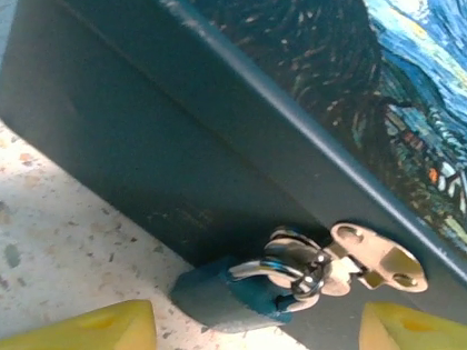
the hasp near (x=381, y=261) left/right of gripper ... Right.
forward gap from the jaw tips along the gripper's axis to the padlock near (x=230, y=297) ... 1 cm.
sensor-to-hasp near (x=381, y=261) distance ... 8 cm.
